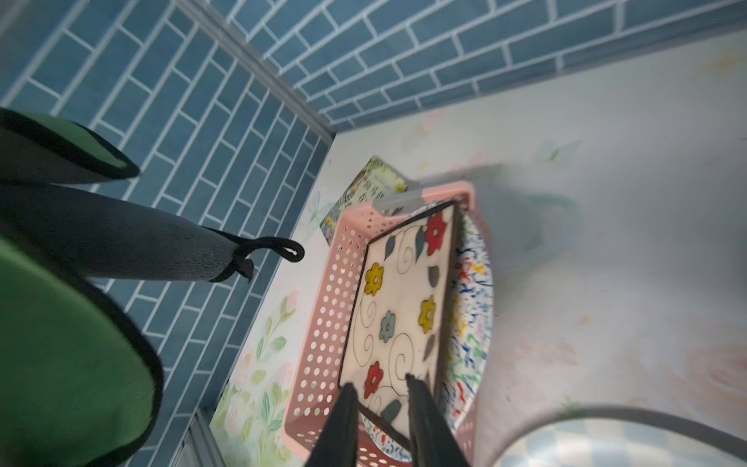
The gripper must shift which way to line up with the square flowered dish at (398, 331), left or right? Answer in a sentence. For alignment with the square flowered dish at (398, 331), the direction of travel is right.
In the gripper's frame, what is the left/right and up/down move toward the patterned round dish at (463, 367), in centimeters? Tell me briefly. Shift 6.8 centimeters to the right and 9.1 centimeters down.
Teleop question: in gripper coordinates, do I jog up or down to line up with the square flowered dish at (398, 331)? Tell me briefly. It's down.
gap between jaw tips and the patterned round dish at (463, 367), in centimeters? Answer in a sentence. From the fingertips, the distance to the patterned round dish at (463, 367) comes to 14.2 centimeters.
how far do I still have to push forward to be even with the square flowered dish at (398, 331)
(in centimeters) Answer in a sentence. The along-axis distance from the fingertips to the square flowered dish at (398, 331) works out to 15.9 centimeters.
